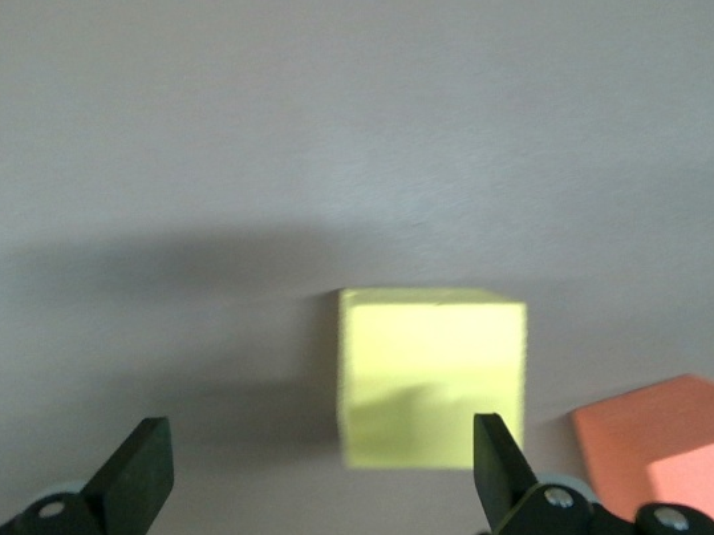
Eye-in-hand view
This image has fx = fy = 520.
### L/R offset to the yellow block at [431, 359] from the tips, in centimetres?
Right: 3.7 centimetres.

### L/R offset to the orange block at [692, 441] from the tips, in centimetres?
Right: 13.8 centimetres.

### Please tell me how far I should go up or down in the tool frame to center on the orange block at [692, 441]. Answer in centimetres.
Down: 2.2 centimetres.

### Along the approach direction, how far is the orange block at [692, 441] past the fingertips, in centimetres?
2.5 centimetres.

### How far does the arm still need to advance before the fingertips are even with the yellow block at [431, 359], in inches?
0.7 inches.

